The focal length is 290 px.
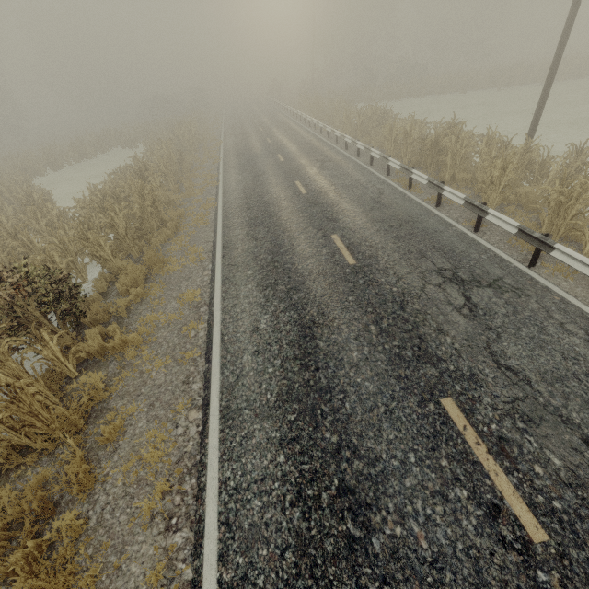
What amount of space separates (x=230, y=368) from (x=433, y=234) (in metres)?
6.76

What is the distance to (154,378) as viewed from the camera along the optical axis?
235 inches

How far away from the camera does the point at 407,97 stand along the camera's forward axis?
34281 mm

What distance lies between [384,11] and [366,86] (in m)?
15.5

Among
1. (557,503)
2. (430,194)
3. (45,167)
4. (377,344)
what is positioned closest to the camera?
(557,503)

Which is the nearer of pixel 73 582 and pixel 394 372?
pixel 73 582

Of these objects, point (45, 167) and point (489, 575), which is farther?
point (45, 167)

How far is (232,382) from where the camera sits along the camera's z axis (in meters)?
5.42

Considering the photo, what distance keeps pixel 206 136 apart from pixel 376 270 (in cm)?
2622

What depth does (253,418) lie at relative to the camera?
478 centimetres

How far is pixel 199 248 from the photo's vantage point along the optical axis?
33.7 feet

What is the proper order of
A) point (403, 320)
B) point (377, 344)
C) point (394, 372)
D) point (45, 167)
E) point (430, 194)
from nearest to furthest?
point (394, 372) < point (377, 344) < point (403, 320) < point (430, 194) < point (45, 167)

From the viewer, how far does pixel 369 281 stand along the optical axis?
707 cm

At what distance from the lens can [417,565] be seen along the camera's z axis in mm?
3137

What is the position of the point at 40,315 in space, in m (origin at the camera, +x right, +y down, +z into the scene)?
(-5.82, 0.47, 6.73)

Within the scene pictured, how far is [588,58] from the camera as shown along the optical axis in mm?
27969

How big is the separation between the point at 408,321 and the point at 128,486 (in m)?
5.50

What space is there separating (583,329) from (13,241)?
52.1ft

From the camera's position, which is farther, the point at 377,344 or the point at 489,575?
the point at 377,344

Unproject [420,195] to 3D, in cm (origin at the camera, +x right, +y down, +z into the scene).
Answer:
(480, -378, 1124)

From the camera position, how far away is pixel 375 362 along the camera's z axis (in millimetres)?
5230

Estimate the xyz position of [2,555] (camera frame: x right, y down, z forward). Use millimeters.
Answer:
(-3905, 3487, 3936)

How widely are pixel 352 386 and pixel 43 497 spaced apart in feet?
15.5
